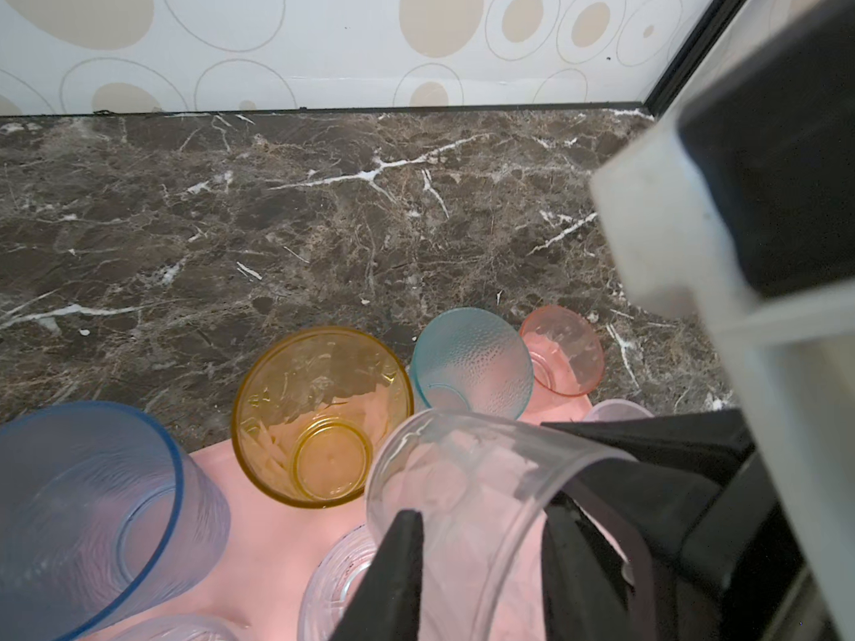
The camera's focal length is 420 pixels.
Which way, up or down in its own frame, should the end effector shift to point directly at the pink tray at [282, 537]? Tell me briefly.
Move the gripper down.
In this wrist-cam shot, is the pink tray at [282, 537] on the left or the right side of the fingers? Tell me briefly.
The pink tray is positioned to the gripper's left.
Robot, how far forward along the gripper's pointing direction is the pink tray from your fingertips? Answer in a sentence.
In the gripper's forward direction, the gap from the tips to the pink tray measures 12.8 cm.
